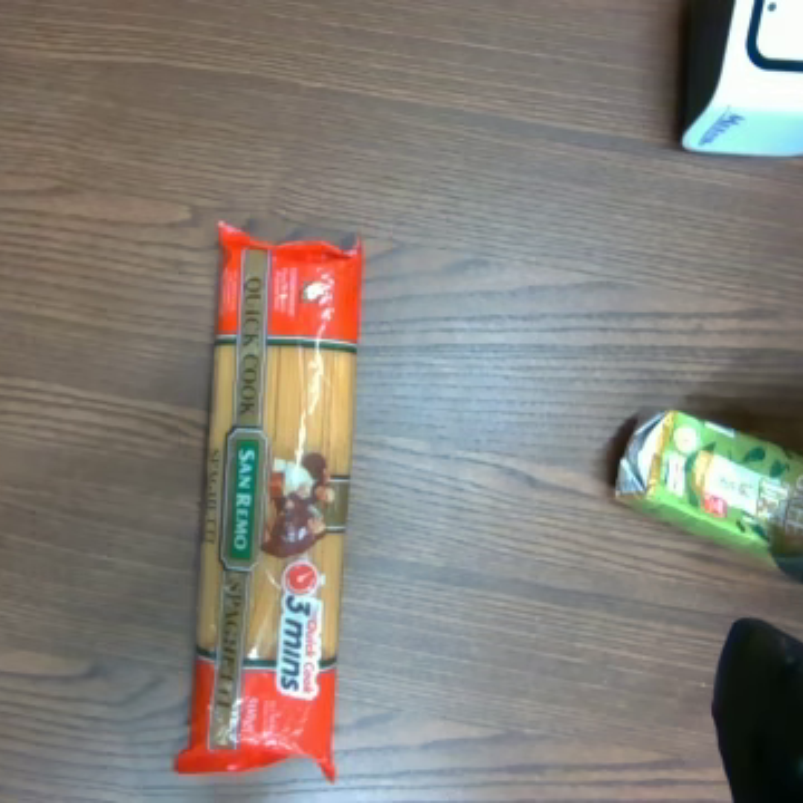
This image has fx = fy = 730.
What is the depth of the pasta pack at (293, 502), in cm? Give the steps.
Physical size ≈ 8.1 cm
Edges: (205, 497), (346, 505)
Apparent size = sqrt((346 - 205)^2 + (505 - 497)^2) = 141 px
Distance = focal length * physical size / apparent size = 730 * 8.1 / 141 = 41.9 cm
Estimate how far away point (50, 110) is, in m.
0.449
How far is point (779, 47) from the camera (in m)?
0.389
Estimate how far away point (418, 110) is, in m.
0.453
